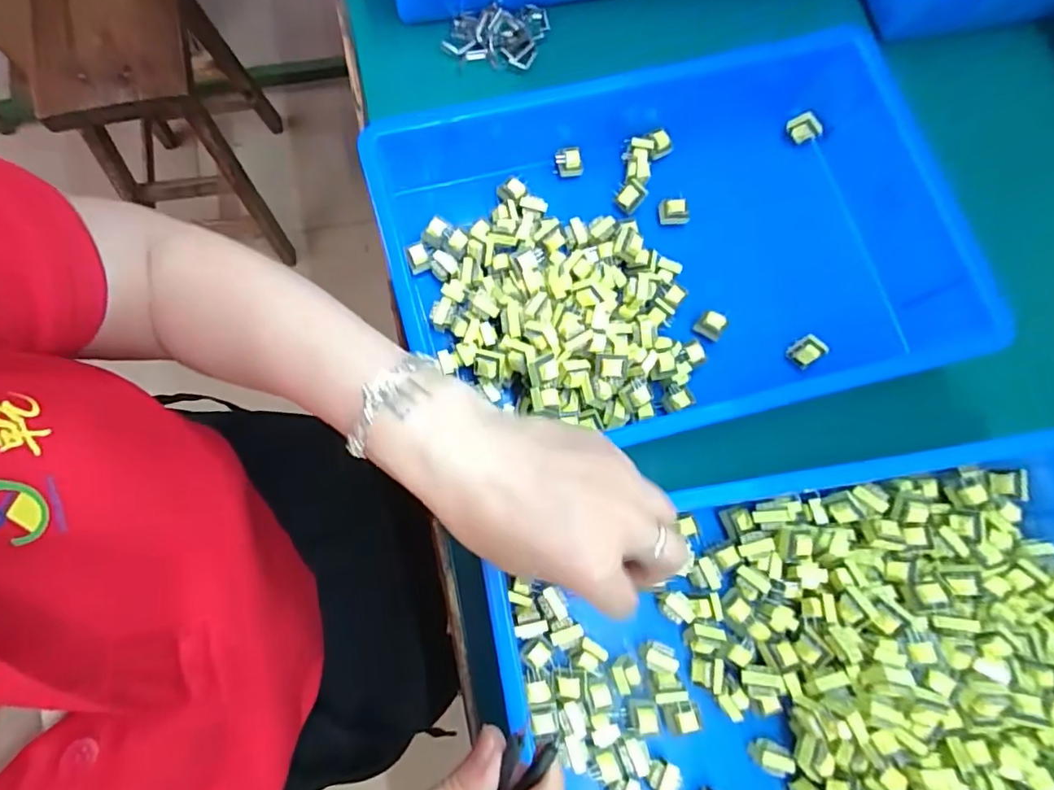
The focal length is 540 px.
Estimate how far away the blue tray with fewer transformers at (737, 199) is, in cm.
38.3
